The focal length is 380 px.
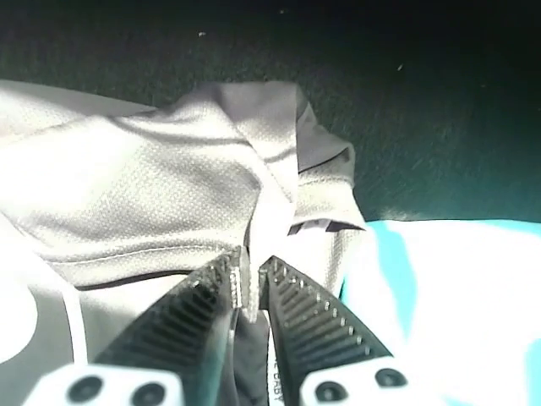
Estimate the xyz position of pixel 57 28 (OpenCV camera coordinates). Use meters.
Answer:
(-0.091, -0.073, 0.167)

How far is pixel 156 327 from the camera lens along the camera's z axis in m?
0.09

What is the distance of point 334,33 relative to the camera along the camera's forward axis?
17.6 centimetres

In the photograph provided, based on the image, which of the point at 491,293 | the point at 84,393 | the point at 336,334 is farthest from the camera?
the point at 491,293

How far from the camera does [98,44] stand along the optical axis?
16.8 centimetres

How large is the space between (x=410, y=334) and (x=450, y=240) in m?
0.04

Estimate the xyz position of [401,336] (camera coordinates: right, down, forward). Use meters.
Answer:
(0.052, 0.053, 0.148)

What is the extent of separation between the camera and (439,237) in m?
0.16

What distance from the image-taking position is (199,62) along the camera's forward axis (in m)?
0.17

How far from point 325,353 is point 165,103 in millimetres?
127

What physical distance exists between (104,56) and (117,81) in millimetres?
12

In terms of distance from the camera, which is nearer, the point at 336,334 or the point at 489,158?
the point at 336,334

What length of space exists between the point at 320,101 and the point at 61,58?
4.51 inches

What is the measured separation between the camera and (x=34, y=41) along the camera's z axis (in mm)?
166

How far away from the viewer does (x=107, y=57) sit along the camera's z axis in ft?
0.55

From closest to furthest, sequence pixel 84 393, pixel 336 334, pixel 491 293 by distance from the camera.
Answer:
pixel 84 393
pixel 336 334
pixel 491 293

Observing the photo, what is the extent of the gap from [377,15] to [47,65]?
0.486ft

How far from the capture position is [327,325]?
0.10m

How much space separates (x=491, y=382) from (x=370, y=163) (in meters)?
0.10

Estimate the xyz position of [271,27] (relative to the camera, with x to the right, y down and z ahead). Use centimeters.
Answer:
(0.2, -7.6, 17.4)

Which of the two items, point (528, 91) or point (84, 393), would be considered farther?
point (528, 91)

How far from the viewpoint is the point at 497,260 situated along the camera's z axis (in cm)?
16.4

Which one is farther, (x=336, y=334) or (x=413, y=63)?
(x=413, y=63)
